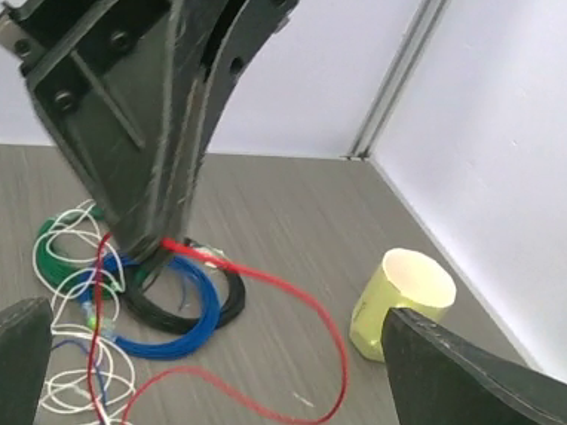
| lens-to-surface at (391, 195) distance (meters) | 0.944 |
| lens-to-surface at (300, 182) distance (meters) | 0.888 |
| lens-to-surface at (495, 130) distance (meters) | 0.842 |
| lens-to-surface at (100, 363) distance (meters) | 0.527 |
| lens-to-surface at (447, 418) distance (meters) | 0.109 |
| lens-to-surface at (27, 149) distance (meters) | 0.734 |
